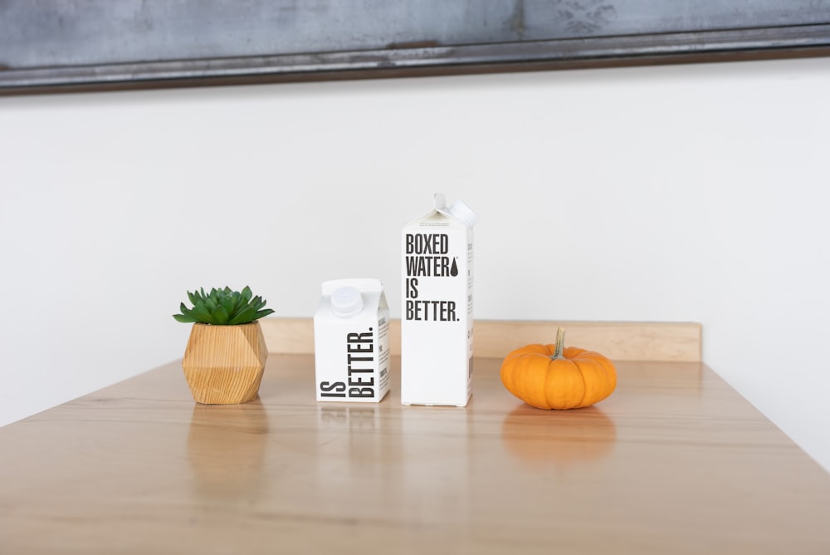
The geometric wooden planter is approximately 10.4 cm in width.
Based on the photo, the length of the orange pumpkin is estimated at 12.3 cm.
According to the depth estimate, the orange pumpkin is 108.3 cm from the camera.
